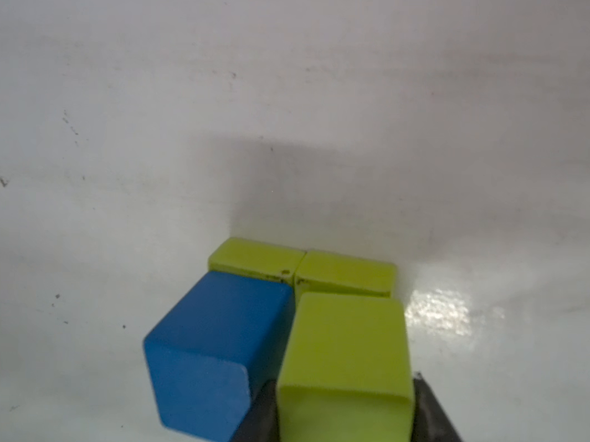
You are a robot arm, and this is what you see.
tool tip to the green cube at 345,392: 0.8in
